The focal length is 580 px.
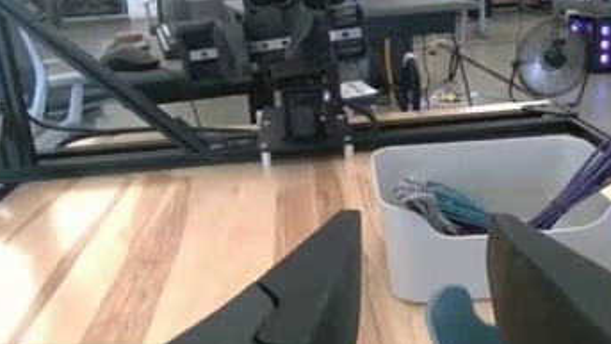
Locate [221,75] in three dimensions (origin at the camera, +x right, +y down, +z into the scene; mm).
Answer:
(-82, -98, 591)

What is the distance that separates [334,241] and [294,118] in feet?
2.186

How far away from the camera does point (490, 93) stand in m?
3.692

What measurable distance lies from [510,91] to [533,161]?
343.9 centimetres

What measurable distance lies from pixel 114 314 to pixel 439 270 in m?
0.246

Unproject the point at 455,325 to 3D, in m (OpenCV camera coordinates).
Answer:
(0.080, 0.081, 0.306)

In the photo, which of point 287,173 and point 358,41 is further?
point 287,173

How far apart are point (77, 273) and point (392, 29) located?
0.801m

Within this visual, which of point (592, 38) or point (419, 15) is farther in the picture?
point (592, 38)

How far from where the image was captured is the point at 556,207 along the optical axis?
1.387ft

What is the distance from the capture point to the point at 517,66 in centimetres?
384.1

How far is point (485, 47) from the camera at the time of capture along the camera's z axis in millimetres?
4495

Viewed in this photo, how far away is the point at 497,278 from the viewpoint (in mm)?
95

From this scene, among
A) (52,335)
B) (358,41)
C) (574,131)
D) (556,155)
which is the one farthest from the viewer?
(574,131)

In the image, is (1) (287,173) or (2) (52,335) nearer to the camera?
(2) (52,335)

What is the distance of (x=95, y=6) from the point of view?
4518 mm

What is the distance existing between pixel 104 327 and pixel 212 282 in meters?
0.086

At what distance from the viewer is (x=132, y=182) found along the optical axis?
28.47 inches

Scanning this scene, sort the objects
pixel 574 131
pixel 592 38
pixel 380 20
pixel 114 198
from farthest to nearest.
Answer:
pixel 592 38 → pixel 380 20 → pixel 574 131 → pixel 114 198

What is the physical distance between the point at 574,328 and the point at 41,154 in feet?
2.693

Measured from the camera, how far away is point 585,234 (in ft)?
1.299

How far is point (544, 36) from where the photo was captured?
375.2cm

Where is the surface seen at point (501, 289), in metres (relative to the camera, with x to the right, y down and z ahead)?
(0.032, 0.019, 0.093)
